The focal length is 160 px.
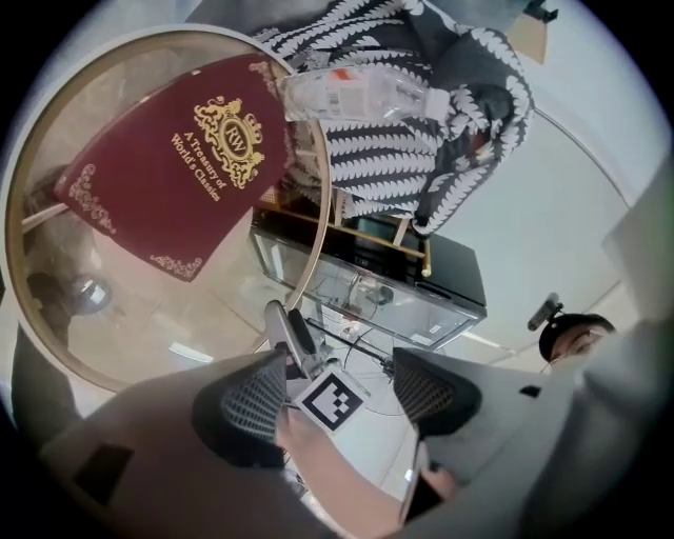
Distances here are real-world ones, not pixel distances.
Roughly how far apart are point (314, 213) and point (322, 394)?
626 millimetres

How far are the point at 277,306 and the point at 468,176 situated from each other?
0.460m

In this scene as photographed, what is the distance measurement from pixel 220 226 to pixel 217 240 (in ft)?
0.053

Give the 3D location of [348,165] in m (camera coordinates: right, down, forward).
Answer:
(0.025, -0.281, 0.376)

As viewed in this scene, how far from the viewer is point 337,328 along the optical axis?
232.4 cm

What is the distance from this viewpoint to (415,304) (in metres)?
0.534

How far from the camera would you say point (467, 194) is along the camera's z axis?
11.54 inches

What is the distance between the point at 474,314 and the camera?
1.408 feet

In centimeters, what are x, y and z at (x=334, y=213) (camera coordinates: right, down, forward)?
(-1.6, -20.6, 54.1)

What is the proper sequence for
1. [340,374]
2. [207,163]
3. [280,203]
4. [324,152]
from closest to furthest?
[207,163], [340,374], [324,152], [280,203]

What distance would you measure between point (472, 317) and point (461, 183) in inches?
17.14

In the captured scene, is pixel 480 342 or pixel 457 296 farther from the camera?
pixel 480 342

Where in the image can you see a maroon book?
(174, 162)

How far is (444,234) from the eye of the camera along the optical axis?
0.910 m

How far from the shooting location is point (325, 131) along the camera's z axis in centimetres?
33.6

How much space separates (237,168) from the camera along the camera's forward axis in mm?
139

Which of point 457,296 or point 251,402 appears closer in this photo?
point 251,402

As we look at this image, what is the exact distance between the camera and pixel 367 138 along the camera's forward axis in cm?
33.7
